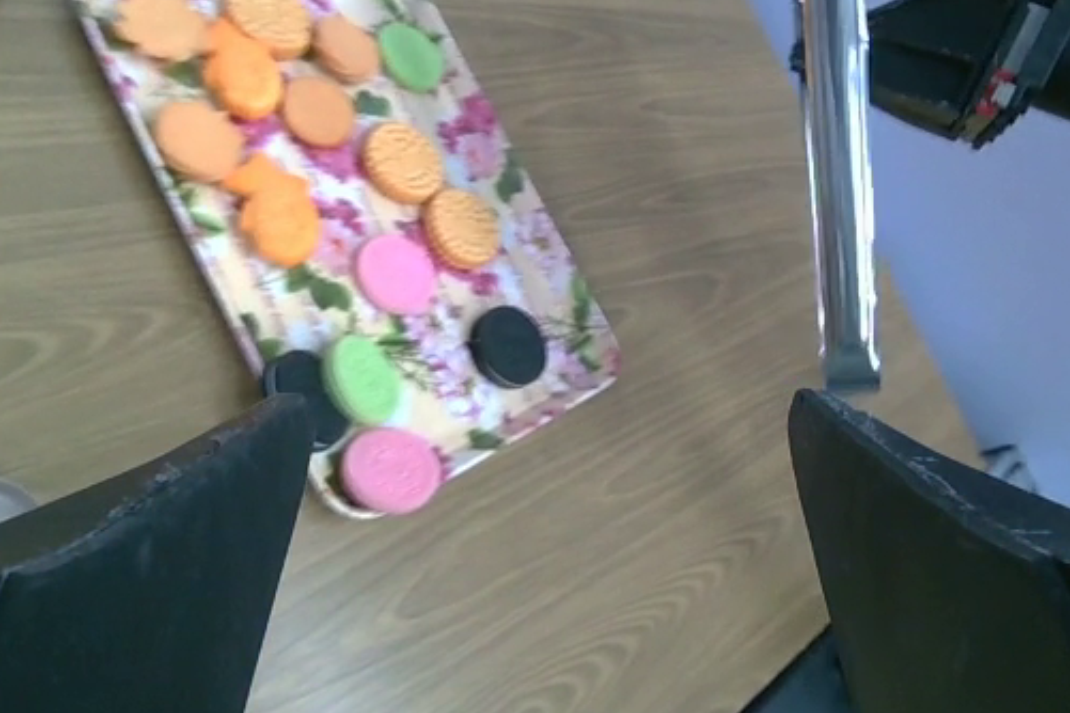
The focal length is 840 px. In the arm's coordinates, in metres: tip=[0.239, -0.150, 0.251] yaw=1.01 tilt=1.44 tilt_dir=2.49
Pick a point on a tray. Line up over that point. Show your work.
Tray: at (276, 308)
Where the gripper would land: (173, 618)
Error right in the image ≈ 0.015 m
Error up in the image ≈ 0.142 m
Image right, in the arm's axes = (cos(yaw), sin(yaw)) = (cos(1.01), sin(1.01)) = (0.532, 0.847)
Image up, in the arm's axes = (-sin(yaw), cos(yaw)) = (-0.847, 0.532)
Move = error right × image right + error up × image up = 0.015 × (0.532, 0.847) + 0.142 × (-0.847, 0.532) = (-0.112, 0.088) m
New position = tip + move = (0.239, -0.150) + (-0.112, 0.088) = (0.127, -0.062) m
Distance to move = √((-0.112)² + 0.088²) = 0.142 m
Lined up to begin with (within 0.02 m)? 0.142 ≥ 0.02, so no
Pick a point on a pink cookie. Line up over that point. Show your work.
Pink cookie: at (389, 466)
Where the gripper would land: (173, 618)
Error right in the image ≈ 0.076 m
Error up in the image ≈ 0.073 m
Image right, in the arm's axes = (cos(yaw), sin(yaw)) = (cos(1.01), sin(1.01)) = (0.532, 0.847)
Image up, in the arm's axes = (-sin(yaw), cos(yaw)) = (-0.847, 0.532)
Move = error right × image right + error up × image up = 0.076 × (0.532, 0.847) + 0.073 × (-0.847, 0.532) = (-0.021, 0.103) m
New position = tip + move = (0.239, -0.150) + (-0.021, 0.103) = (0.218, -0.047) m
Distance to move = √((-0.021)² + 0.103²) = 0.105 m
Lined up to begin with (within 0.02 m)? 0.105 ≥ 0.02, so no
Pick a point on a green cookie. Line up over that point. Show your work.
Green cookie: at (413, 60)
Where the gripper would land: (173, 618)
Error right in the image ≈ 0.064 m
Error up in the image ≈ 0.330 m
Image right, in the arm's axes = (cos(yaw), sin(yaw)) = (cos(1.01), sin(1.01)) = (0.532, 0.847)
Image up, in the arm's axes = (-sin(yaw), cos(yaw)) = (-0.847, 0.532)
Move = error right × image right + error up × image up = 0.064 × (0.532, 0.847) + 0.330 × (-0.847, 0.532) = (-0.245, 0.230) m
New position = tip + move = (0.239, -0.150) + (-0.245, 0.230) = (-0.006, 0.080) m
Distance to move = √((-0.245)² + 0.230²) = 0.336 m
Lined up to begin with (within 0.02 m)? 0.336 ≥ 0.02, so no
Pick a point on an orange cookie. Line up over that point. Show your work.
Orange cookie: at (404, 163)
Where the gripper would land: (173, 618)
Error right in the image ≈ 0.065 m
Error up in the image ≈ 0.248 m
Image right, in the arm's axes = (cos(yaw), sin(yaw)) = (cos(1.01), sin(1.01)) = (0.532, 0.847)
Image up, in the arm's axes = (-sin(yaw), cos(yaw)) = (-0.847, 0.532)
Move = error right × image right + error up × image up = 0.065 × (0.532, 0.847) + 0.248 × (-0.847, 0.532) = (-0.175, 0.187) m
New position = tip + move = (0.239, -0.150) + (-0.175, 0.187) = (0.064, 0.037) m
Distance to move = √((-0.175)² + 0.187²) = 0.256 m
Lined up to begin with (within 0.02 m)? 0.256 ≥ 0.02, so no
